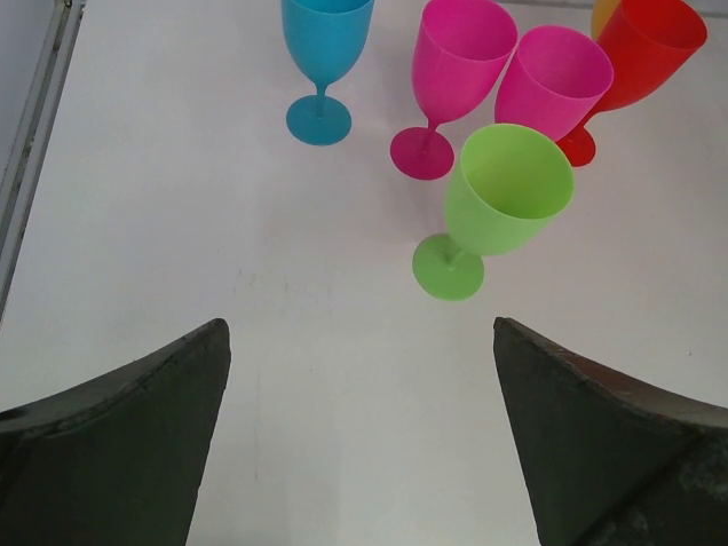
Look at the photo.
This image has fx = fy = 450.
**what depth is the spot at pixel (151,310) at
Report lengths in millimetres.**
Around 406 millimetres

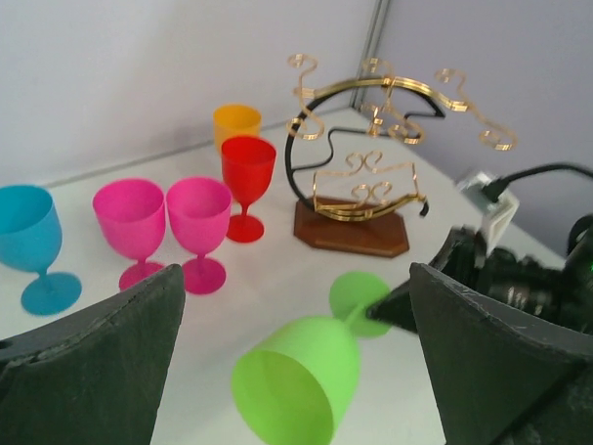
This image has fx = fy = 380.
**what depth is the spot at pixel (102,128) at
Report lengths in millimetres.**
Around 711 millimetres

